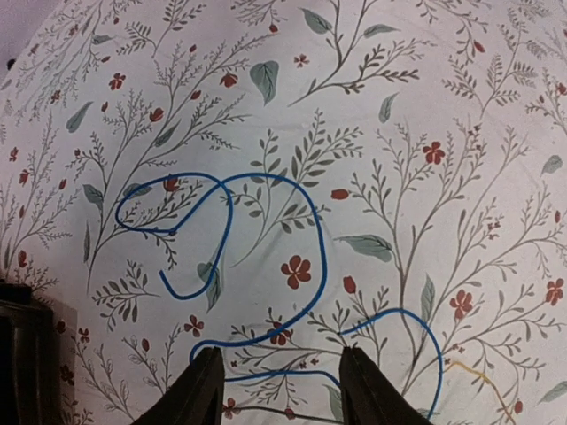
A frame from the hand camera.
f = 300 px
the spot at column 451, row 382 camera distance: 135 mm.
depth to the spot at column 493, row 287: 141 mm.
camera-to-spot at column 26, row 208 distance: 200 mm.
the spot at column 289, row 182 depth from viewpoint: 169 mm.
the spot at column 493, row 287–the spot at column 26, row 208 distance: 353 mm.
real distance the spot at column 289, row 182 to the spot at column 497, row 123: 142 mm.
